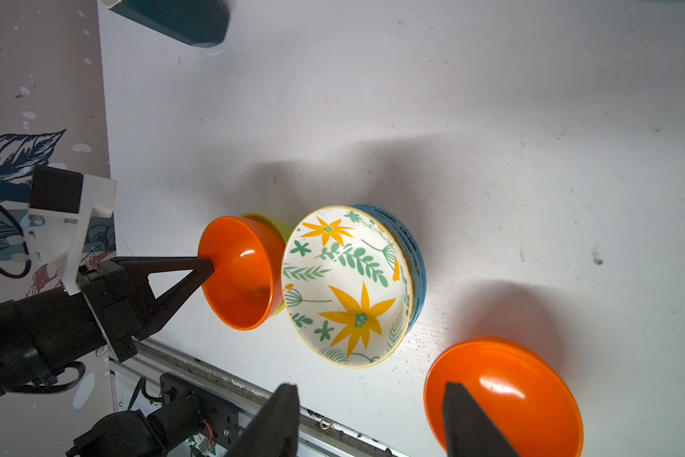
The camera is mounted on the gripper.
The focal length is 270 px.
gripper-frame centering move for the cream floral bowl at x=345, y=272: 2 centimetres to the left; 6 centimetres down
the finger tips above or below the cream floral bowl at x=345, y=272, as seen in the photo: below
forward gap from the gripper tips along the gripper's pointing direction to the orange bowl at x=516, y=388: 10 centimetres
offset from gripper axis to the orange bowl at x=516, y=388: 13 centimetres to the right; 12 centimetres down
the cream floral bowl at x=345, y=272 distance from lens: 27 centimetres
